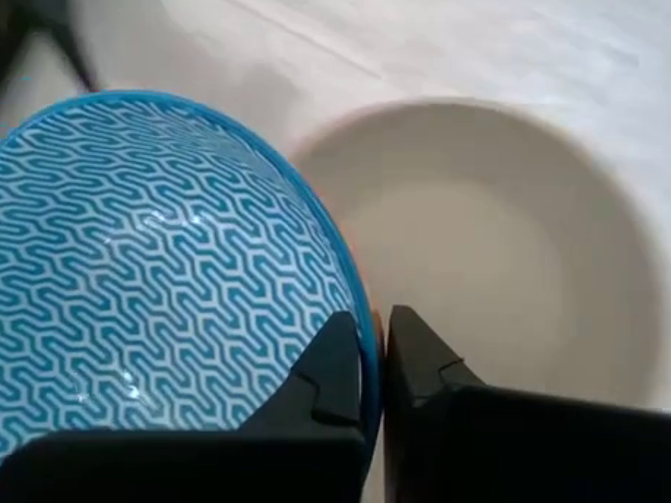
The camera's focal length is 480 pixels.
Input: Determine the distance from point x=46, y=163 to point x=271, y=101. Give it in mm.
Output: 223
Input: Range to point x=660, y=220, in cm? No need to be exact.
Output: 26
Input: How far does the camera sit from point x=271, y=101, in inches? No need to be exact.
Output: 13
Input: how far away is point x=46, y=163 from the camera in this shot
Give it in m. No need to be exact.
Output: 0.12
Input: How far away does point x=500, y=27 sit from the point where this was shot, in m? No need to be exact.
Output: 0.29
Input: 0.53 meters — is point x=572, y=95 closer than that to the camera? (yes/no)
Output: Yes
